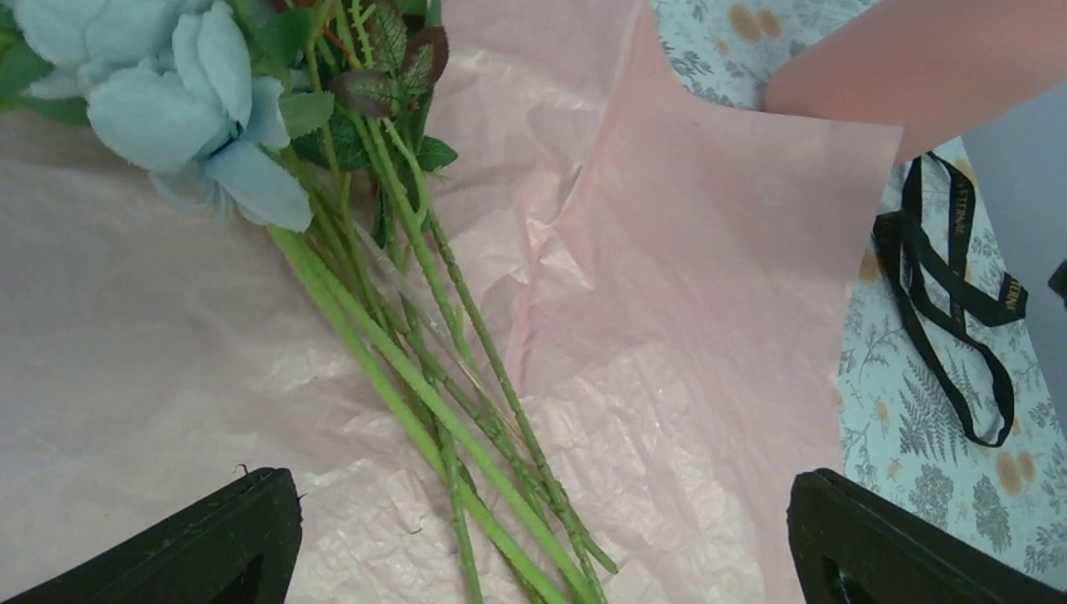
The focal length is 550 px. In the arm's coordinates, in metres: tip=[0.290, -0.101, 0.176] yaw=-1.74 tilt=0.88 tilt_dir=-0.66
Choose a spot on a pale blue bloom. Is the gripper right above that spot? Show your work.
Pale blue bloom: at (186, 118)
Going straight down, the gripper lands at: (357, 486)
Gap right in the picture ≈ -0.078 m
Gap up in the picture ≈ 0.110 m
Picture right, in the arm's axes = (cos(yaw), sin(yaw)) = (cos(-1.74), sin(-1.74)) = (-0.168, -0.986)
Picture up, in the arm's axes = (-sin(yaw), cos(yaw)) = (0.986, -0.168)
Move = gap right · picture right + gap up · picture up = -0.078 · (-0.168, -0.986) + 0.110 · (0.986, -0.168) = (0.122, 0.058) m
Goal = tip + move = (0.290, -0.101) + (0.122, 0.058) = (0.412, -0.043) m
Length of the move = √(0.122² + 0.058²) = 0.135 m
Lined up (within 0.02 m)? 0.135 ≥ 0.02, so no
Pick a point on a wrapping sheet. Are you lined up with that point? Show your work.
Wrapping sheet: at (657, 217)
Going straight down, the gripper lands at: (357, 486)
Gap right in the picture ≈ 0.181 m
Gap up in the picture ≈ 0.170 m
Picture right, in the arm's axes = (cos(yaw), sin(yaw)) = (cos(-1.74), sin(-1.74)) = (-0.168, -0.986)
Picture up, in the arm's axes = (-sin(yaw), cos(yaw)) = (0.986, -0.168)
Move = gap right · picture right + gap up · picture up = 0.181 · (-0.168, -0.986) + 0.170 · (0.986, -0.168) = (0.137, -0.207) m
Goal = tip + move = (0.290, -0.101) + (0.137, -0.207) = (0.427, -0.308) m
Length of the move = √(0.137² + (-0.207)²) = 0.248 m
Lined up (within 0.02 m)? 0.248 ≥ 0.02, so no
